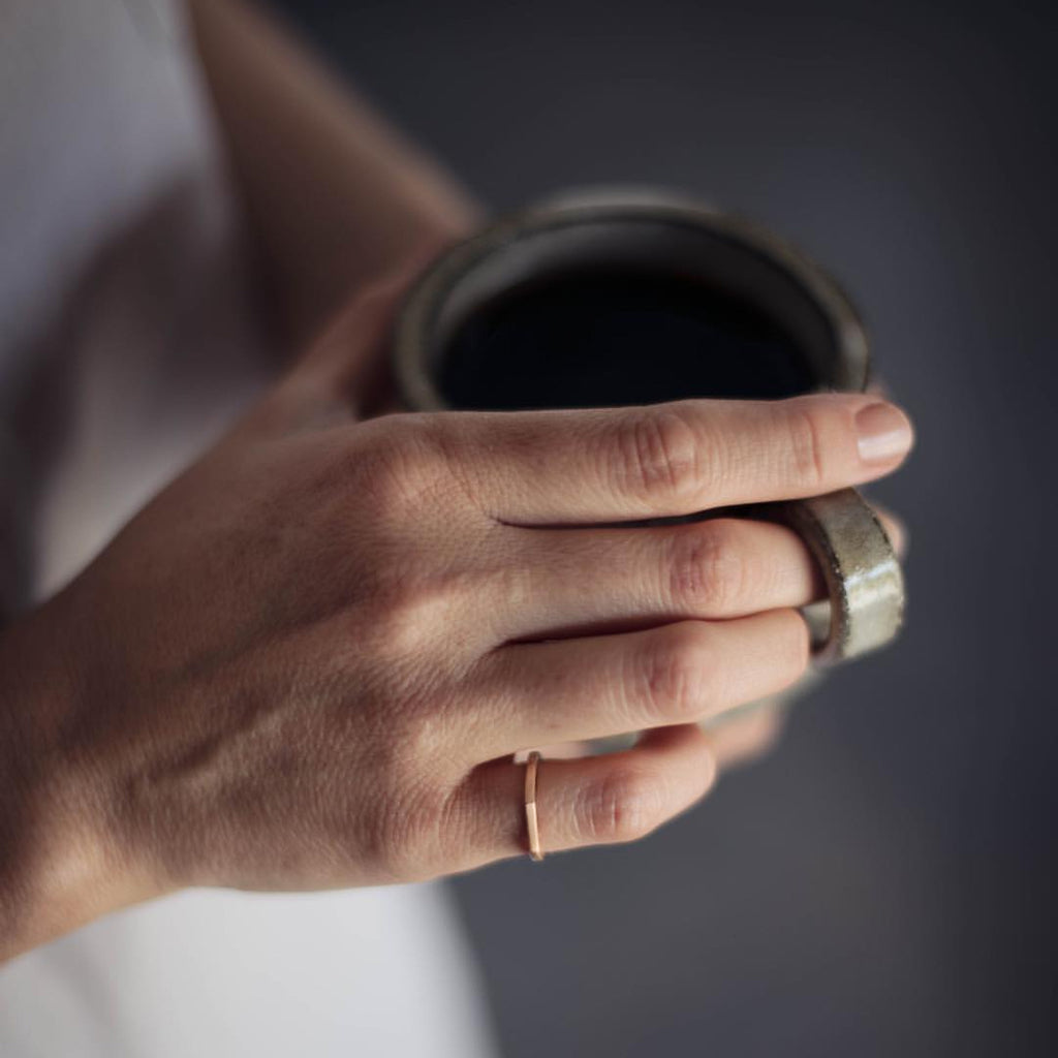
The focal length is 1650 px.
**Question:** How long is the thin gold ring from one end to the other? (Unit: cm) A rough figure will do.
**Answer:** 2

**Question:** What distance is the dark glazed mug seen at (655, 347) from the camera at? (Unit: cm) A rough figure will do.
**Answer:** 30

